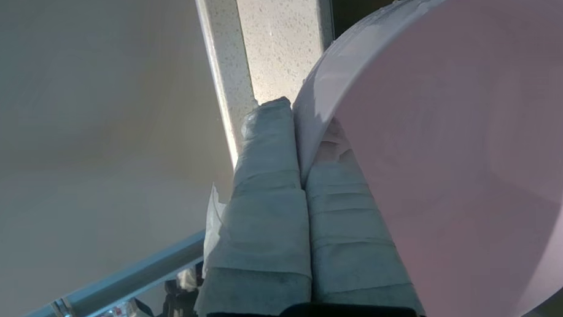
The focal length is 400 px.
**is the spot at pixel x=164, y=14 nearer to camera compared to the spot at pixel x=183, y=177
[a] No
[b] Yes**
b

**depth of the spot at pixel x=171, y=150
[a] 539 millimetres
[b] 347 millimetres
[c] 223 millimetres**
a

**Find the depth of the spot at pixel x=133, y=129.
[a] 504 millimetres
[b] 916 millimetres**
a

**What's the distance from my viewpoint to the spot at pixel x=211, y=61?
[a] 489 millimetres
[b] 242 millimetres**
a

